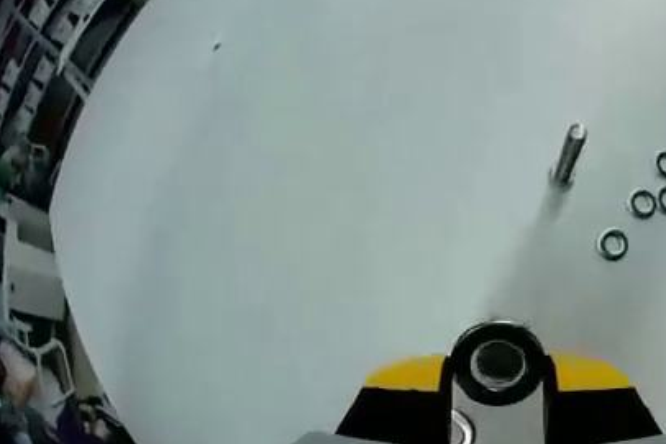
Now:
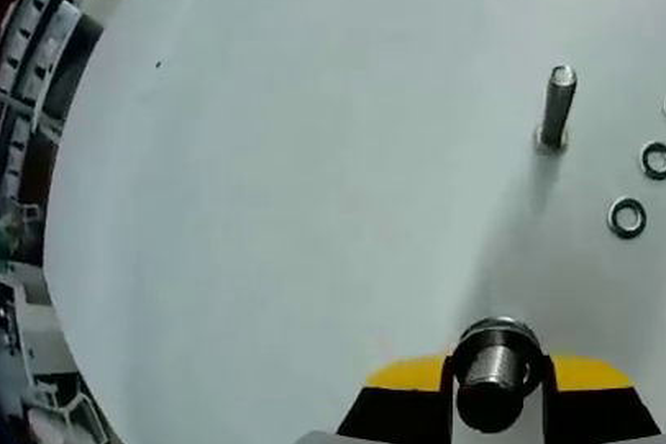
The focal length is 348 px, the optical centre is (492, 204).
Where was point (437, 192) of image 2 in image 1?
[465, 207]
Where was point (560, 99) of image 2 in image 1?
[572, 148]
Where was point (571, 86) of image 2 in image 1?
[582, 138]
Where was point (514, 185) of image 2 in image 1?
[527, 210]
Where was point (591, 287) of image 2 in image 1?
[578, 297]
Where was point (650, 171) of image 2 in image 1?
[636, 211]
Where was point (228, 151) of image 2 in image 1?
[280, 143]
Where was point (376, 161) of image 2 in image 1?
[417, 174]
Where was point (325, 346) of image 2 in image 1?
[348, 322]
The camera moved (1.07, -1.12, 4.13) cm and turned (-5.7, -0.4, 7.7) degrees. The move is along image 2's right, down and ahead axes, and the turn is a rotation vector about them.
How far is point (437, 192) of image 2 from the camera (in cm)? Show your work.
Match in image 1: (465, 207)
Lens distortion: small
Corrected for the turn = (465, 207) rotated by (5.7, 0.4, -7.7) degrees = (466, 176)
Disparity in x = 466 - 437 = 29 px
Pixels from centre = 466 - 492 = -26 px
Depth = (focal length * move right - pixels from centre * move ahead) / disparity = (348 * 1.07 - (-26) * 4.13) / 29 = (372.36 - (-107.38)) / 29 = 479.74 / 29 = 16.5 cm
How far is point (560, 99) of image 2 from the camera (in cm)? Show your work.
Match in image 1: (572, 148)
Lens distortion: small
Corrected for the turn = (572, 148) rotated by (5.7, 0.4, -7.7) degrees = (566, 101)
Disparity in x = 566 - 560 = 6 px, too small to triangulate
Estimated depth: about 11.3 cm
